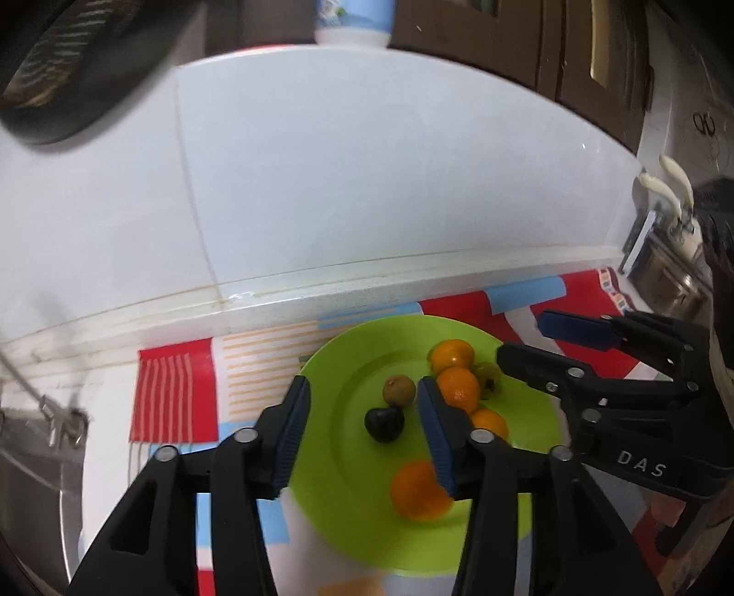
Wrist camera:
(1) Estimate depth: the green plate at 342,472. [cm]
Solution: about 16.8 cm
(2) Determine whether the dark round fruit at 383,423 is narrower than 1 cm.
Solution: no
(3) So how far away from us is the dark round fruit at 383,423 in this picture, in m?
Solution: about 0.180 m
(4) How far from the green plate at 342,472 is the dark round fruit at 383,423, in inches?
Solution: about 1.8 in
